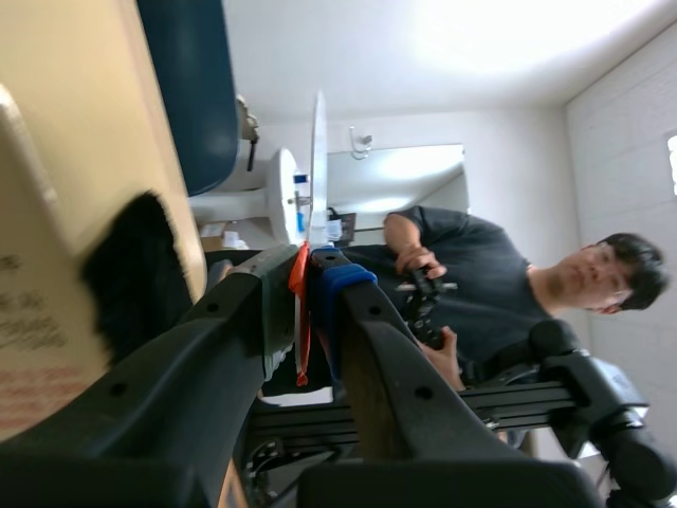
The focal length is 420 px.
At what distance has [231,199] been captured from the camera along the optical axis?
2.478m

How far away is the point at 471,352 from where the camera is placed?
39.88 inches

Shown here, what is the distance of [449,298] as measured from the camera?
1.027 meters

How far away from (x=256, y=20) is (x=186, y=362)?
196.7cm

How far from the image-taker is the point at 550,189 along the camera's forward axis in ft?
8.724

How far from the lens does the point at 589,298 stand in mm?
996

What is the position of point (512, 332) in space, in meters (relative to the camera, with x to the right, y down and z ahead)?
(0.414, 0.202, 1.019)

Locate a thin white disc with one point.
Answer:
(318, 159)

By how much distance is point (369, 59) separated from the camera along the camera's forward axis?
6.812ft

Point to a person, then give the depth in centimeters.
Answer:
(476, 275), 104.3 centimeters

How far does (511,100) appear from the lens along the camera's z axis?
2.608 metres

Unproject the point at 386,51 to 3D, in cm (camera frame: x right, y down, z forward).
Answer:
(20.3, -97.7, 201.1)

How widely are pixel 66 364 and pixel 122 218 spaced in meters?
0.062

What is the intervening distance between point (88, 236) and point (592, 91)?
2.925 metres

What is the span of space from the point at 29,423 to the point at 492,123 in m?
2.901

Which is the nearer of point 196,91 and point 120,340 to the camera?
point 120,340

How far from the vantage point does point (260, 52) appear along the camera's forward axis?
6.421 feet

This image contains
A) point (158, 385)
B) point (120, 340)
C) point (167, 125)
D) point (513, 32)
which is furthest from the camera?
point (513, 32)

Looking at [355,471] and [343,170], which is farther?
[343,170]
